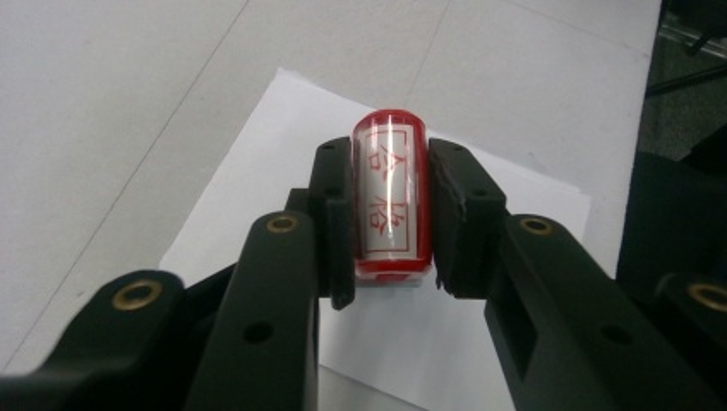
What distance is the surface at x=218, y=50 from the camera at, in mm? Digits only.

173

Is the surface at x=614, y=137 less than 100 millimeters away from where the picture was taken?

No.

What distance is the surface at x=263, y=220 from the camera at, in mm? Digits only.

81

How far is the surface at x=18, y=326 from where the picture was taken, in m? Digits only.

0.132

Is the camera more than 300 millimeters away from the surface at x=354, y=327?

No.

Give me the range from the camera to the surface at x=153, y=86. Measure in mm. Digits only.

165

